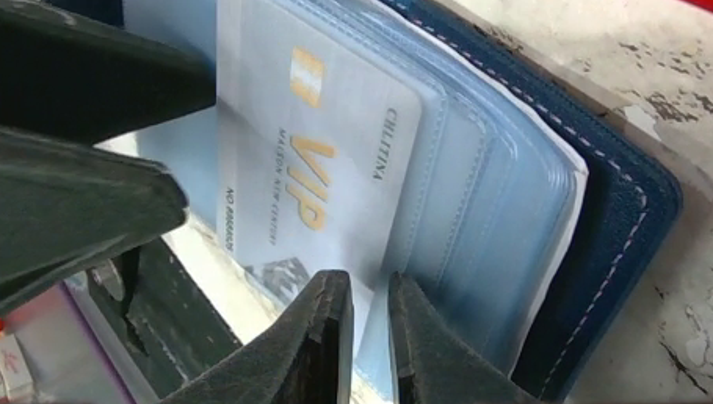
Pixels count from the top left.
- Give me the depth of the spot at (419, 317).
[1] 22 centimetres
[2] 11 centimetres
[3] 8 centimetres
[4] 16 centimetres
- [2]
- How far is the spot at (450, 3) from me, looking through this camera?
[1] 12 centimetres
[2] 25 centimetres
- [1]
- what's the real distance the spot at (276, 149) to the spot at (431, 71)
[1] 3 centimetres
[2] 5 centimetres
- [2]
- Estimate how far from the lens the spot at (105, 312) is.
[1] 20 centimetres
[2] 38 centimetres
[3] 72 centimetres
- [2]
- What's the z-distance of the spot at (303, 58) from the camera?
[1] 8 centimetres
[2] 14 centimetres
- [2]
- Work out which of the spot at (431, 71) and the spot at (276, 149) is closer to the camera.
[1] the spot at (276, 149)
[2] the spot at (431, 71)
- [2]
